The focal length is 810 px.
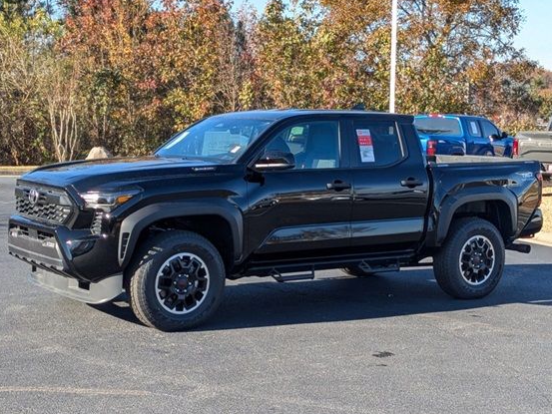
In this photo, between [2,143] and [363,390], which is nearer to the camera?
[363,390]

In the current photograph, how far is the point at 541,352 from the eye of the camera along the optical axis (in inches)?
253

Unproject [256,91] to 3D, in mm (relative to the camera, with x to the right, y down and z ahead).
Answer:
(-686, -3982, 27705)

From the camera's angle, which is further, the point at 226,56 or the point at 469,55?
the point at 469,55

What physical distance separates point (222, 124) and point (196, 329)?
6.96 feet

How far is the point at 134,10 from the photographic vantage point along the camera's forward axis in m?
30.4

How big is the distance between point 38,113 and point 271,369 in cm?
2353

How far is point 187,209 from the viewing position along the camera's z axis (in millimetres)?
6593

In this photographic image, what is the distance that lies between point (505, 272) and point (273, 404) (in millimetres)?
5824

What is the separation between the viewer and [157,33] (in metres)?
28.9

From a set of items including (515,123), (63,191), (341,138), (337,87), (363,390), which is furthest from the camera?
(515,123)

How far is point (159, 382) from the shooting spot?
538 cm

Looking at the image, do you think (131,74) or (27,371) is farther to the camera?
(131,74)

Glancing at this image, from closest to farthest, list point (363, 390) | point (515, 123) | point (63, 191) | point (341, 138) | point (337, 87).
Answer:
1. point (363, 390)
2. point (63, 191)
3. point (341, 138)
4. point (337, 87)
5. point (515, 123)

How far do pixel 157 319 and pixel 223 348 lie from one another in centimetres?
66

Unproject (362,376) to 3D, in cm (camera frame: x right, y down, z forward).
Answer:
(61, 119, 564)

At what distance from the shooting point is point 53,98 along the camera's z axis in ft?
88.6

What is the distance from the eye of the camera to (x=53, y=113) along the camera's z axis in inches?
1061

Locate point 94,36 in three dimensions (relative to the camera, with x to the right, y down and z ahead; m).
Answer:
(-6.67, -6.27, 29.62)

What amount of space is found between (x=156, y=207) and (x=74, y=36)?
24.4 m

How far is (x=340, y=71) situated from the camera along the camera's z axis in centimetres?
2551

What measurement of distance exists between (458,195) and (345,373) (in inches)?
121

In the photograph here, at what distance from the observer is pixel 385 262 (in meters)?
7.90
